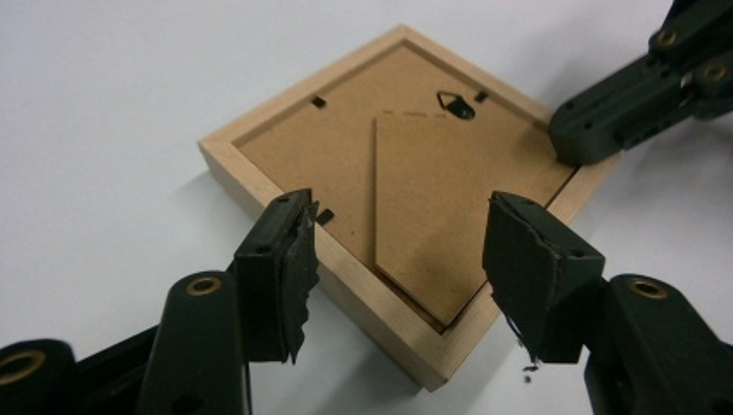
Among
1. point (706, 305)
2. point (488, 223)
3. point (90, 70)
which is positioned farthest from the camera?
point (90, 70)

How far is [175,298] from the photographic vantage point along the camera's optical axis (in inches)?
2.47

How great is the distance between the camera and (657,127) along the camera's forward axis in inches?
4.96

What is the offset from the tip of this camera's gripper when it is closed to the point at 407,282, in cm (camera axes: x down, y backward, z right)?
(2.2, -0.7, 0.3)

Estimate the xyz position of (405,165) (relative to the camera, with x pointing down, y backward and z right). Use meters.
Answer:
(-0.016, -0.144, 0.015)

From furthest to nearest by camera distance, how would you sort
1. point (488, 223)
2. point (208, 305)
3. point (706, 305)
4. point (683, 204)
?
point (683, 204) > point (706, 305) > point (488, 223) > point (208, 305)

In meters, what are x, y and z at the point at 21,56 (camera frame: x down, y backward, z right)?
(-0.085, -0.209, -0.193)

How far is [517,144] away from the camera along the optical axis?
0.512ft

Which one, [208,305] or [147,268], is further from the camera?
[147,268]

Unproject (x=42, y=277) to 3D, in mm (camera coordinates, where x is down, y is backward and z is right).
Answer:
(27, -142, -124)

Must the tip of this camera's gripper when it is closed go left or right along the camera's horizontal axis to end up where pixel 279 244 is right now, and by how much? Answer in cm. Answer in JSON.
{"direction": "left", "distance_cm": 2.7}

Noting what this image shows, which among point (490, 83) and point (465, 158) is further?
point (490, 83)

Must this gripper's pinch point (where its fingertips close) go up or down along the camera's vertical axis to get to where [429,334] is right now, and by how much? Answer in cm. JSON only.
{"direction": "down", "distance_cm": 3.5}

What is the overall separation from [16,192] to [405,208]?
0.168 metres

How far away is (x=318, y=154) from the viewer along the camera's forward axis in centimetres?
14.8

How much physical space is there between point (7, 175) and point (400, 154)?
174 millimetres

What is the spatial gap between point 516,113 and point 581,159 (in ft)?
0.123

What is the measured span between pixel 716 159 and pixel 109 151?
307 mm

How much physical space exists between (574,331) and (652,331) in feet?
0.056

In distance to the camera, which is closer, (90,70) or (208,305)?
(208,305)

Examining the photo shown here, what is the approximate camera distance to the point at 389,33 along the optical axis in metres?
0.186

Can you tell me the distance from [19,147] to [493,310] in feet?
0.718

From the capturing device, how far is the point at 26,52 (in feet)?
0.691

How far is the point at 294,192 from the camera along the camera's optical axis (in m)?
0.097

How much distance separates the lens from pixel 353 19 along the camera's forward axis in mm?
245

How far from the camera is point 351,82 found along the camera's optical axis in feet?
0.561

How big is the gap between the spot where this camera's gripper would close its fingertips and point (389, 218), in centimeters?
1.9
